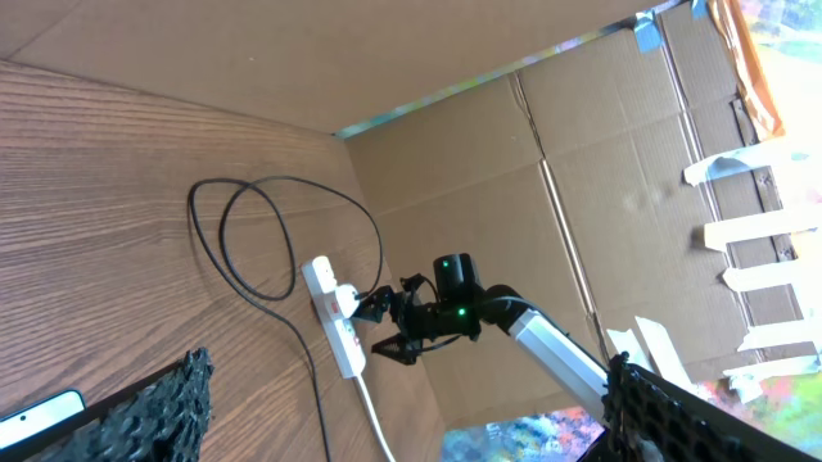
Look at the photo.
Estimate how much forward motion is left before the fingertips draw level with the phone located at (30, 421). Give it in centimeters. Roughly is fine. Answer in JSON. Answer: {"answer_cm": 12}
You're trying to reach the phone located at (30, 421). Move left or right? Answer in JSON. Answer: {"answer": "left"}
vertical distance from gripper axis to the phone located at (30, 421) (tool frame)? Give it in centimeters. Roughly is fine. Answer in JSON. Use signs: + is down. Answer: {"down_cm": 17}
